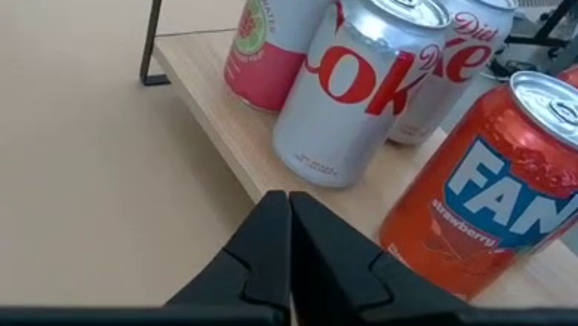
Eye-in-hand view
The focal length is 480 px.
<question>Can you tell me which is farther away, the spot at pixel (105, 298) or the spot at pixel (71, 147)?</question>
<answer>the spot at pixel (71, 147)</answer>
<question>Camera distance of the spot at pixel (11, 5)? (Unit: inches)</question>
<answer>16.0 inches</answer>
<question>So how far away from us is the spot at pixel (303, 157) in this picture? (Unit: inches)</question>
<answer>11.7 inches</answer>
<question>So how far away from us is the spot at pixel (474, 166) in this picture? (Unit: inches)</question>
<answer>8.7 inches</answer>
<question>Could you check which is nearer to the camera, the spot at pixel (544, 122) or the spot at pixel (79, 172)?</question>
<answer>the spot at pixel (544, 122)</answer>
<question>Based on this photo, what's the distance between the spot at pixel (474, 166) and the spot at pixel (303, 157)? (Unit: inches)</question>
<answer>4.2 inches</answer>
